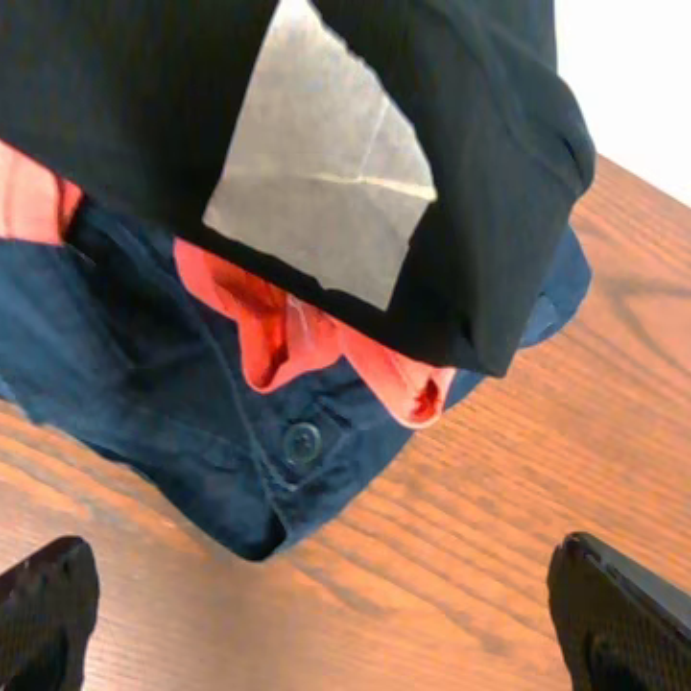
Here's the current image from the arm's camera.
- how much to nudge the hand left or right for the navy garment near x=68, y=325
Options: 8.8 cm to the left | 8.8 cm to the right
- 8.8 cm to the left
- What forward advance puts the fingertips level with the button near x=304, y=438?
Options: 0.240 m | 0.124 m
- 0.124 m
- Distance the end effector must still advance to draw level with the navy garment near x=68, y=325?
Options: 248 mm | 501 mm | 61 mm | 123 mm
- 123 mm
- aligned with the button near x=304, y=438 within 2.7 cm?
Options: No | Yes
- No
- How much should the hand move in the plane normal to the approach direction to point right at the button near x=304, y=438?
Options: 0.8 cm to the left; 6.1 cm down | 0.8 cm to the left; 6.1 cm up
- 0.8 cm to the left; 6.1 cm down
